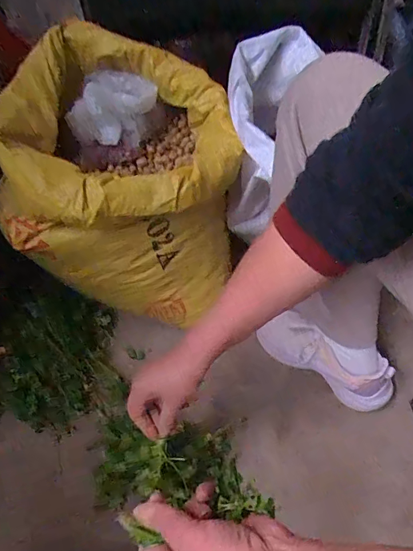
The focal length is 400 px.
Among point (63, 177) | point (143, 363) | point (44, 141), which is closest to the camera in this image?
point (63, 177)

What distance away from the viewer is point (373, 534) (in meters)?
0.556

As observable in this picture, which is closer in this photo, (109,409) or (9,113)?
(9,113)

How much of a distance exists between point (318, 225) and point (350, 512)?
48.8 centimetres

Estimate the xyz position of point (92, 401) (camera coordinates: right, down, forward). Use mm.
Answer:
(-196, 220, 694)

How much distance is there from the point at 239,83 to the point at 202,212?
195mm

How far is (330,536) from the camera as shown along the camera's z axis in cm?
56.8

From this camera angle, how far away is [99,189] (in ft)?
1.799

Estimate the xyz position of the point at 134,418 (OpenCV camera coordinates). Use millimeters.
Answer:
(-89, 179, 495)

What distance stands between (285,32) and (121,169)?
0.343 metres

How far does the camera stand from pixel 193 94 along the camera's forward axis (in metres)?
0.671

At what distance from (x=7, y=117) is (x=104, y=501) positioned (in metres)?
0.570

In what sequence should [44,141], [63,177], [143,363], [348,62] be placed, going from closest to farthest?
[348,62] → [63,177] → [44,141] → [143,363]

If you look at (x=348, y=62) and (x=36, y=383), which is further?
(x=36, y=383)

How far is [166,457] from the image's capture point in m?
0.501

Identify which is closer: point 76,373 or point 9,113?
point 9,113

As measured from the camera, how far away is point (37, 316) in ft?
2.394

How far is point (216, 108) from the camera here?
0.669 metres

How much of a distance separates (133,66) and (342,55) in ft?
1.233

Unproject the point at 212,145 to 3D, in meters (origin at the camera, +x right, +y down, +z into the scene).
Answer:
(0.010, -0.184, 0.607)

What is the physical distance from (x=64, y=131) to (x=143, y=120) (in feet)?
0.431

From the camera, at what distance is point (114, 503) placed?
0.594 meters

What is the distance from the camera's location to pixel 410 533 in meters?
0.540
